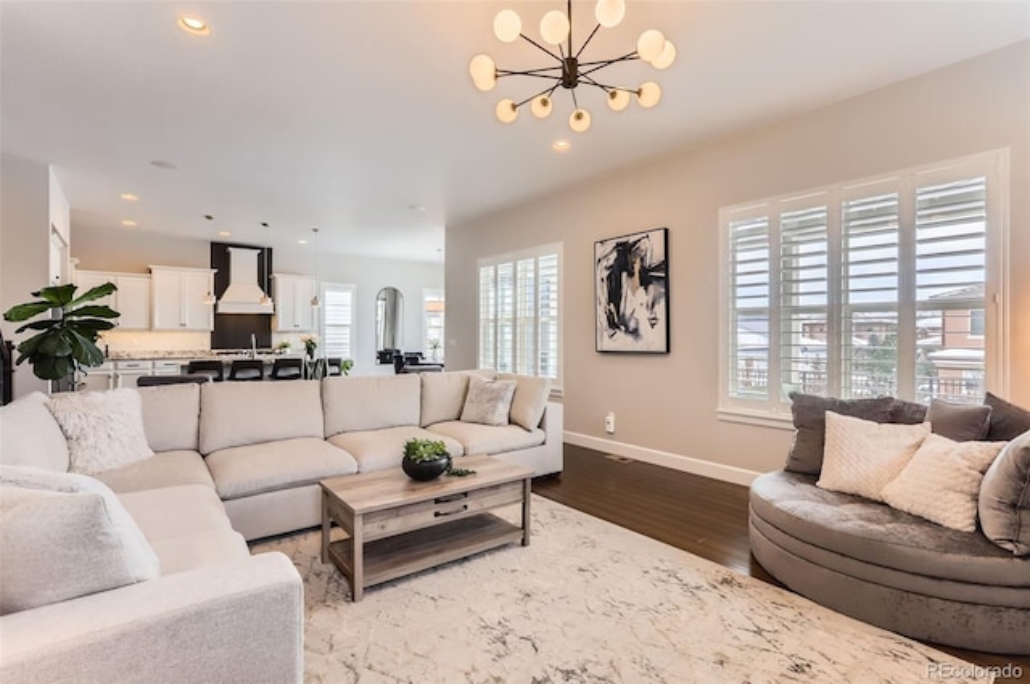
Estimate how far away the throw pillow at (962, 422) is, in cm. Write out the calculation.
Opposite edges: (925, 417), (989, 425)
Physical size: about 31.8 cm
Size in the image = sqrt((989 - 925)^2 + (425 - 417)^2) = 64 px
Focal length: about 490 px
Distance = focal length * physical size / size in the image = 490 * 31.8 / 64 = 243.5 cm
